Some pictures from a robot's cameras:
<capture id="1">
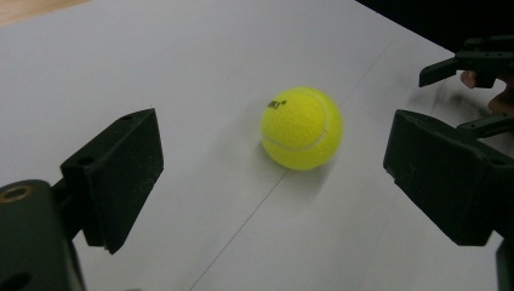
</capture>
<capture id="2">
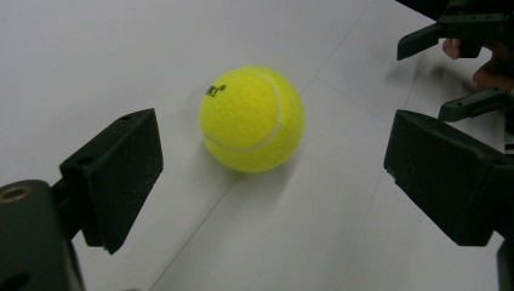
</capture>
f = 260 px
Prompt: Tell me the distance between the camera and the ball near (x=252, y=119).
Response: 5 inches.

